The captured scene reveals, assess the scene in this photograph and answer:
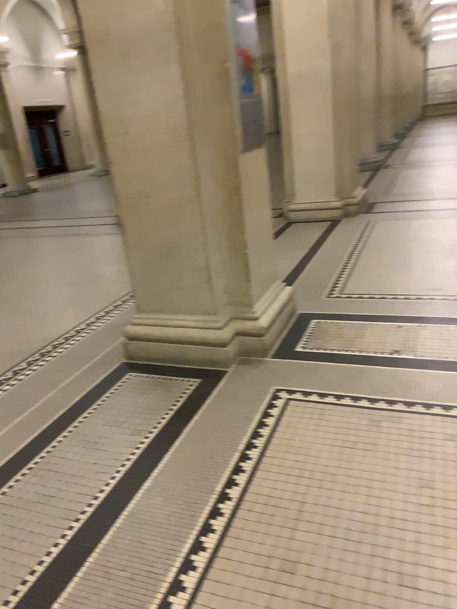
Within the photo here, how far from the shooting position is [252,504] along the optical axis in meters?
1.85

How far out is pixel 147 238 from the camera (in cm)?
289

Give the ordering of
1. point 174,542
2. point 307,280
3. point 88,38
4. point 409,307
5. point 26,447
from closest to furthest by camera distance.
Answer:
point 174,542 → point 26,447 → point 88,38 → point 409,307 → point 307,280

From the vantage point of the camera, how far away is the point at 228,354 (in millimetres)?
2924

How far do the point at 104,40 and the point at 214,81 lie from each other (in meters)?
0.59

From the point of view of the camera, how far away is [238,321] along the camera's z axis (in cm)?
298

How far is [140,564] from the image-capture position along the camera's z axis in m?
1.65

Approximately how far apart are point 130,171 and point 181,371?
3.81 ft

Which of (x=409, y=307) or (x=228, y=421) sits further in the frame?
(x=409, y=307)

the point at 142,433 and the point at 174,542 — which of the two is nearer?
the point at 174,542

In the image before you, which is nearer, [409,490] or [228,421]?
[409,490]

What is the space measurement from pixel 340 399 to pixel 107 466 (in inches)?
44.5

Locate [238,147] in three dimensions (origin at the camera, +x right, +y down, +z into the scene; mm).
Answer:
(60, -845, 2832)

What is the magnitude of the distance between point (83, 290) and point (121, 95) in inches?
93.3

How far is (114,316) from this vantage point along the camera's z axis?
3912 millimetres

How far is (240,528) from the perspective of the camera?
5.73 ft

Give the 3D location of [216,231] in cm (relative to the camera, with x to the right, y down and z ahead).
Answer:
(-6, -38, 288)

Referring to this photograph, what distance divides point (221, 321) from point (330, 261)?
77.1 inches

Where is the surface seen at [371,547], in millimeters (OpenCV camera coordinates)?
(460, 797, 1611)

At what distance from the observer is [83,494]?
1994mm

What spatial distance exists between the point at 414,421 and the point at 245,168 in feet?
5.31

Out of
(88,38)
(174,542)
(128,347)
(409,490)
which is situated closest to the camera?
(174,542)

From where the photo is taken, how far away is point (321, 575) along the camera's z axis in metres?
1.53
